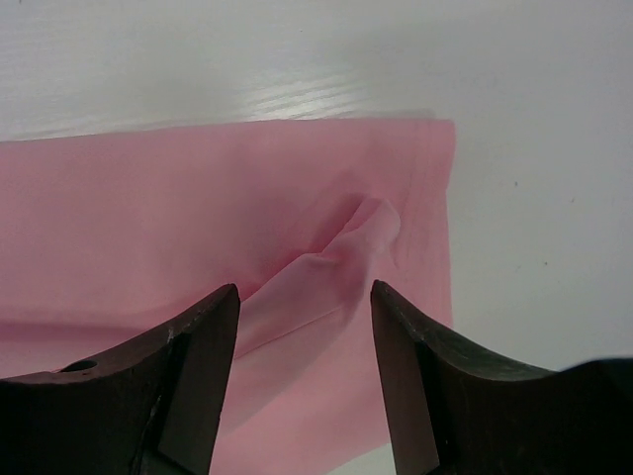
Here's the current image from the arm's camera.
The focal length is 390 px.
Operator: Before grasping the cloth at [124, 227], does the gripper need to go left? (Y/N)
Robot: Y
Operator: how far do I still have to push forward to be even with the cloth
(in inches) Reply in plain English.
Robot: Looks like 1.1 inches.
